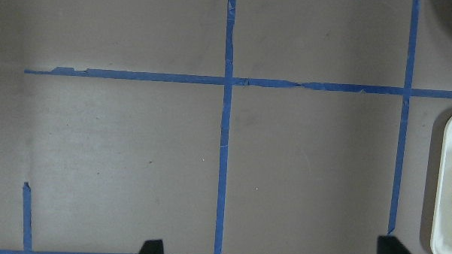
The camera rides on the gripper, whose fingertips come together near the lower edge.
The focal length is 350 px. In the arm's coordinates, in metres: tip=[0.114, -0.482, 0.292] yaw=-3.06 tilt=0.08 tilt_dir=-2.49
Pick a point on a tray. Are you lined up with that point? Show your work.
Tray: at (449, 187)
Where the gripper would land: (238, 152)
Offset right in the image: about 0.292 m
Offset up in the image: about -0.058 m
Image right, in the arm's axes = (cos(yaw), sin(yaw)) = (cos(-3.06), sin(-3.06)) = (-0.997, -0.082)
Image up, in the arm's axes = (-sin(yaw), cos(yaw)) = (0.082, -0.997)
Move = offset right * image right + offset up * image up = 0.292 * (-0.997, -0.082) + (-0.058) * (0.082, -0.997) = (-0.296, 0.034) m
Target = tip + move = (0.114, -0.482) + (-0.296, 0.034) = (-0.182, -0.448) m
Distance to move = sqrt((-0.296)^2 + 0.034^2) = 0.298 m
Lined up (within 0.02 m)? 0.298 >= 0.02, so no
